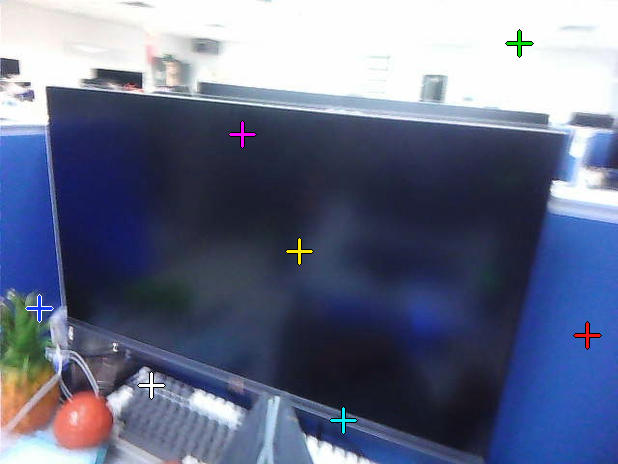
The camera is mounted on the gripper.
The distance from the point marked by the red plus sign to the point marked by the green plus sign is 161.7 inches.
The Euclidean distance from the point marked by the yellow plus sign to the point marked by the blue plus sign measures 27.2 inches.
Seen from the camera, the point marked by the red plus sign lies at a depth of 19.7 inches.
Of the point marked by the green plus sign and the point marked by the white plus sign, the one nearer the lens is the point marked by the white plus sign.
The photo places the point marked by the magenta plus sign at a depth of 18.6 inches.
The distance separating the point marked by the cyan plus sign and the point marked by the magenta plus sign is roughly 13.8 inches.
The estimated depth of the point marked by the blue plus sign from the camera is 35.2 inches.
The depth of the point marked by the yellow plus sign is 19.0 inches.
